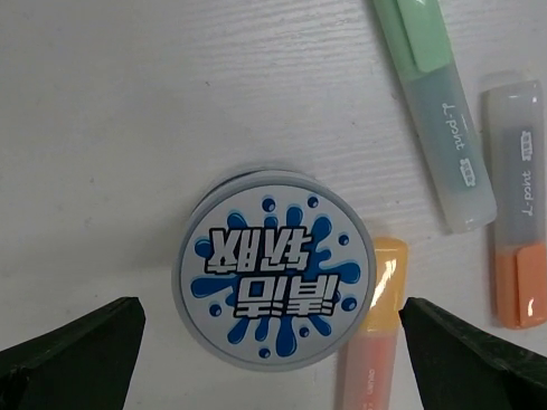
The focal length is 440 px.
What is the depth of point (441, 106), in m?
0.186
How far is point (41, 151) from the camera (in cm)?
18.1
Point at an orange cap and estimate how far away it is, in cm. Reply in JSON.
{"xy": [521, 268], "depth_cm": 20.5}
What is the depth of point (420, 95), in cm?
18.5
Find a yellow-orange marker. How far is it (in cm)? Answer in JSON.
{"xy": [369, 350], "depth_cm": 20.4}
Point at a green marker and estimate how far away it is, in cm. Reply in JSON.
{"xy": [406, 7], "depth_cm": 17.2}
